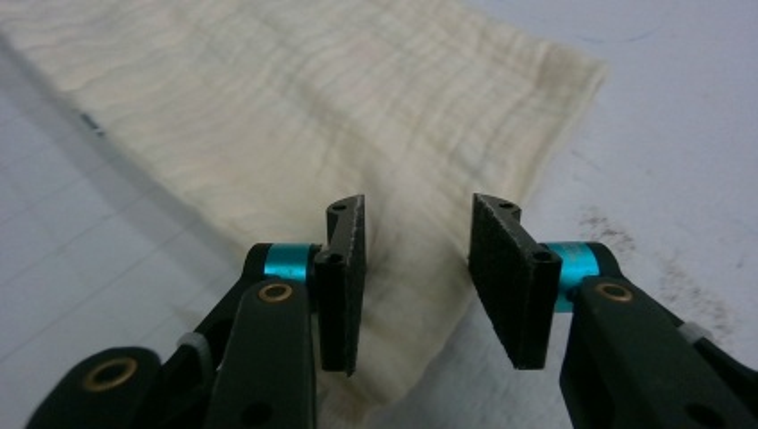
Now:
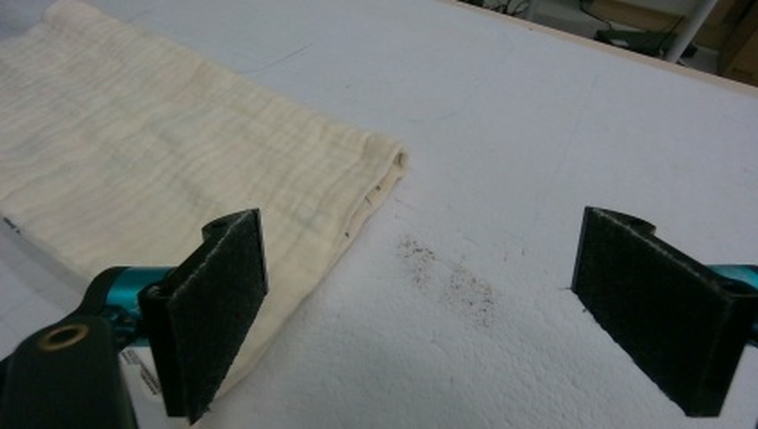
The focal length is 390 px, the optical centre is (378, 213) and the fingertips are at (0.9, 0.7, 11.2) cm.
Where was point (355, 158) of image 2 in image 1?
[529, 84]
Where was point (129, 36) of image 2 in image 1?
out of view
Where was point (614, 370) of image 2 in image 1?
out of view
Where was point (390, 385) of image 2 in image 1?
out of view
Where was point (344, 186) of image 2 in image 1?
[520, 124]
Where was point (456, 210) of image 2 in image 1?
[662, 179]
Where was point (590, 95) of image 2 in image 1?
out of view
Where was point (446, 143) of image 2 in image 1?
[642, 77]
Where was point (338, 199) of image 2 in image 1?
[516, 143]
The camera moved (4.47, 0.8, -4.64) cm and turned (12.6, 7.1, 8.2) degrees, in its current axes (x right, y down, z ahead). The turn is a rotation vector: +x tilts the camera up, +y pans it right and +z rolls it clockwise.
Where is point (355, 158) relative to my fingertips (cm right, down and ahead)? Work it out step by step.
Match in image 1: (529, 84)
Lens distortion: small
Corrected for the turn = (529, 84) rotated by (-12.6, -7.1, -8.2) degrees = (458, 162)
Parallax in x = 458 − 355 = 103 px
Pixels from centre = 458 − 378 = 80 px
Depth = (focal length × move right − pixels from centre × move ahead) ÷ parallax = (390 × 4.47 − 80 × (-4.64)) ÷ 103 = (1743.3 − (-371.2)) ÷ 103 = 2114.5 ÷ 103 = 20.5 cm
Right of the camera = (x − centre x) × depth ÷ focal length = (355 − 378) × 20.5 ÷ 390 = -1.2 cm
Down from the camera = (y − centre y) × depth ÷ focal length = (158 − 213) × 20.5 ÷ 390 = -2.9 cm
Offset = (right, down, depth) − fingertips = (-1.2, -2.9, 20.5) − (0.9, 0.7, 11.2) = (-2.1, -3.6, 9.3) cm
Between the fingers? no
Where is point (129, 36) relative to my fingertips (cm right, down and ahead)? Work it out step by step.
Match in image 1: out of view, so can't triangulate
Estimated depth ≈ 26.4 cm
Right of the camera ≈ -17.1 cm
Down from the camera ≈ -12.1 cm
Offset = (right, down, depth) − fingertips = (-17.1, -12.1, 26.4) − (0.9, 0.7, 11.2) = (-18.0, -12.8, 15.2) cm
Between the fingers? no
